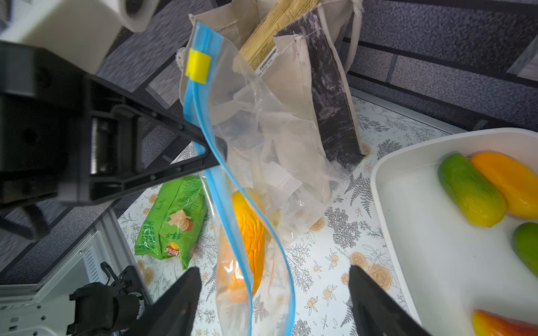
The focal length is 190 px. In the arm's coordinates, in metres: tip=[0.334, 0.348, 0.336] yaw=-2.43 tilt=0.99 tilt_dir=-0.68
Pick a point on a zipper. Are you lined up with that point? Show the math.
Zipper: at (190, 98)
Where the gripper would land if lowered straight down: (316, 280)
Offset right in the image: about -0.048 m
Offset up in the image: about 0.096 m
Image right, in the arm's axes = (cos(yaw), sin(yaw)) = (cos(-2.43), sin(-2.43)) = (-0.757, -0.653)
Image up, in the arm's axes = (-sin(yaw), cos(yaw)) = (0.653, -0.757)
Move = offset right * image right + offset up * image up = -0.048 * (-0.757, -0.653) + 0.096 * (0.653, -0.757) = (0.099, -0.041) m
Target = tip + move = (0.334, 0.348) + (0.099, -0.041) = (0.433, 0.307) m
Length of the move = sqrt(0.099^2 + (-0.041)^2) = 0.107 m
Lined up (within 0.02 m)? 0.107 >= 0.02, so no
